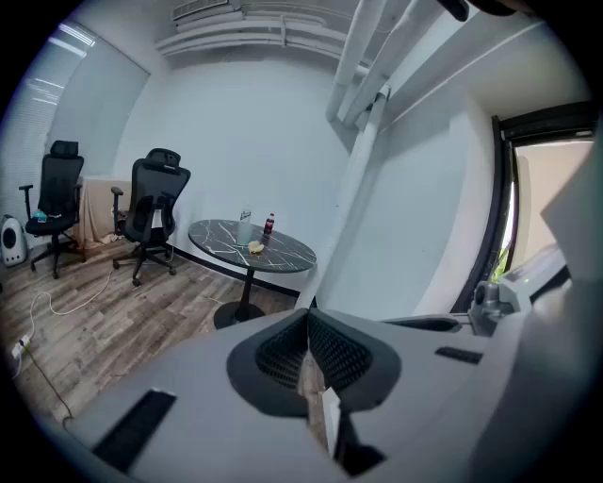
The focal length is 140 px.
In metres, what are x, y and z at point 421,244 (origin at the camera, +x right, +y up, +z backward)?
(0.489, -0.017, -0.489)

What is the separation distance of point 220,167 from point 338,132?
1.28 meters

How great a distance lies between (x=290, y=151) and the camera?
4.175 feet

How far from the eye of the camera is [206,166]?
1270 millimetres

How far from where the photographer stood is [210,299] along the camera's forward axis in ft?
3.53

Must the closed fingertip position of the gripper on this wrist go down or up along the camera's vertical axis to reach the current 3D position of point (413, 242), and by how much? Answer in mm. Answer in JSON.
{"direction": "up", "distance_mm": 44}

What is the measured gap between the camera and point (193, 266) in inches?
54.33

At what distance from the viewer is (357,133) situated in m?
1.25

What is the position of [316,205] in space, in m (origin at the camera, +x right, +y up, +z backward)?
(0.128, 0.352, -1.377)

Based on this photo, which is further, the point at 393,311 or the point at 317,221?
the point at 317,221

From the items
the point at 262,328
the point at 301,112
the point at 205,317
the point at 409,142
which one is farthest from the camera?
the point at 301,112

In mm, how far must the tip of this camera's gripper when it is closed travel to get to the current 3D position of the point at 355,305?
830

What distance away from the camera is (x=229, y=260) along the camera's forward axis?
494 millimetres

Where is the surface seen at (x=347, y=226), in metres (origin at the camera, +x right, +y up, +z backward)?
(0.406, 0.128, -1.273)

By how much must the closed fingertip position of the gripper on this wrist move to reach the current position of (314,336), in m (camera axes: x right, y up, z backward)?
(0.000, -0.018, 0.016)

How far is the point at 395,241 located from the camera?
650 millimetres

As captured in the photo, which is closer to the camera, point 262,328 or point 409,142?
point 262,328

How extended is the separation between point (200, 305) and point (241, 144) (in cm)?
156.7

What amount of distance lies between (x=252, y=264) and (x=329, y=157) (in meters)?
1.29

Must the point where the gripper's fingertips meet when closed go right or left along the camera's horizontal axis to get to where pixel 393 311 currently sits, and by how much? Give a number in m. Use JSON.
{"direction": "right", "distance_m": 0.385}

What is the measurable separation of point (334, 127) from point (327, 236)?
3.869 ft

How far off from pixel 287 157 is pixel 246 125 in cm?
59.4

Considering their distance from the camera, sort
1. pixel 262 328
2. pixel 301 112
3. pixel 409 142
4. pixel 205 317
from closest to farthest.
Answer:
pixel 262 328, pixel 409 142, pixel 205 317, pixel 301 112

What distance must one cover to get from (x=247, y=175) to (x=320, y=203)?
0.79m

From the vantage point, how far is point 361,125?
94.2 centimetres

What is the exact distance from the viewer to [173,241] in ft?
4.66

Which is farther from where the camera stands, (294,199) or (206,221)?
(294,199)
